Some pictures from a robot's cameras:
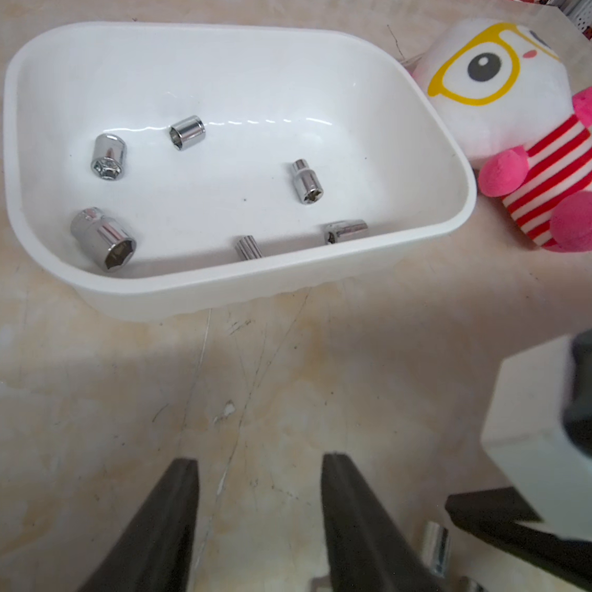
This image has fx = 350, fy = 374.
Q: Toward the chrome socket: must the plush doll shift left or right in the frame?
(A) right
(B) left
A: B
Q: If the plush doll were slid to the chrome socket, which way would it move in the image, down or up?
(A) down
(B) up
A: A
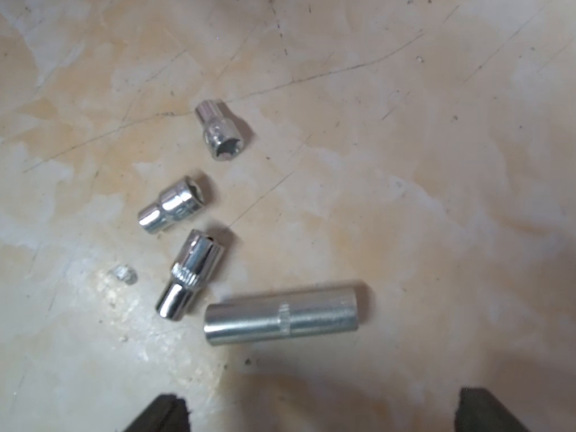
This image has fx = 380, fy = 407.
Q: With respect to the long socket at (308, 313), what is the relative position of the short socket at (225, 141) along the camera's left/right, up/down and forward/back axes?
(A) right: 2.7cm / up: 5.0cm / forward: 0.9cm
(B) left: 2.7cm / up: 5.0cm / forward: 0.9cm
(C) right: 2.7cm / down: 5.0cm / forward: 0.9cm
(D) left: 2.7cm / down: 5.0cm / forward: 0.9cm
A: B
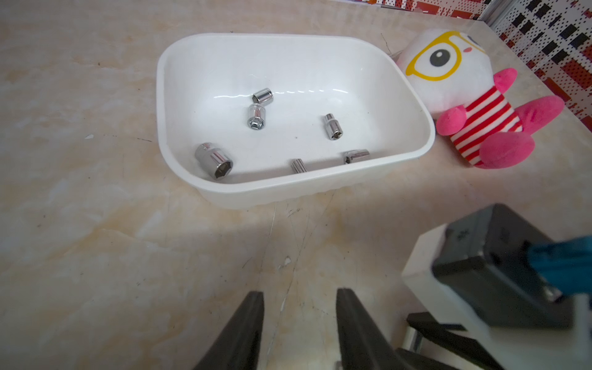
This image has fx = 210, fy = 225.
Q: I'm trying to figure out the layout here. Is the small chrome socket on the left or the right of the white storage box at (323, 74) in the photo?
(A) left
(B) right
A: A
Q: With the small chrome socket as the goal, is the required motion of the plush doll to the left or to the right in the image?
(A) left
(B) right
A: A
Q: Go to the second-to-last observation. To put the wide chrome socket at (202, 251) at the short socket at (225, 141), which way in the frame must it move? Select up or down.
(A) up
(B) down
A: A
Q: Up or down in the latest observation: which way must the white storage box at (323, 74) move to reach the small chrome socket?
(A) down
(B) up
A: A
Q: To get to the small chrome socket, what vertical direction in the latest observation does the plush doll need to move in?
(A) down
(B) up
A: A
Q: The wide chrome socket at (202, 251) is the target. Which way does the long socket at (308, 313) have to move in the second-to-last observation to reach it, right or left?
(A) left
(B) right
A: A
